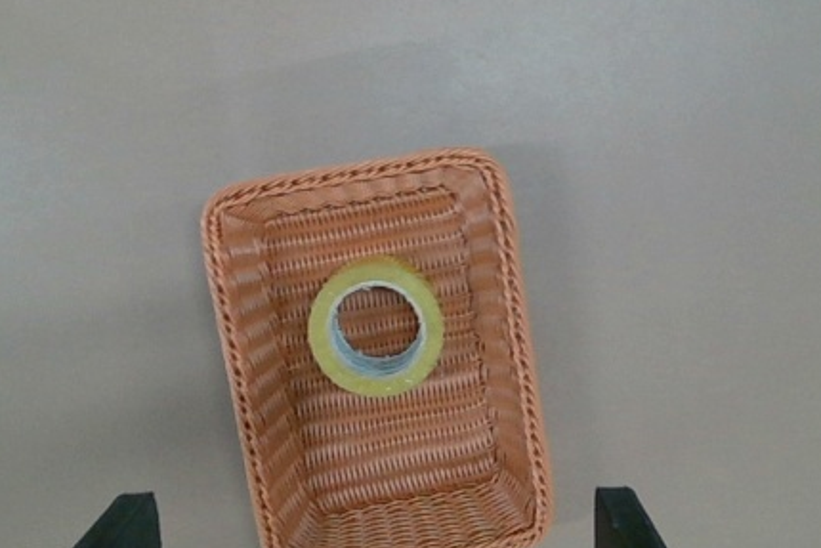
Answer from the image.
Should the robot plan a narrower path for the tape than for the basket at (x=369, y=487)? Yes
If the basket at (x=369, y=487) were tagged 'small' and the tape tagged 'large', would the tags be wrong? Yes
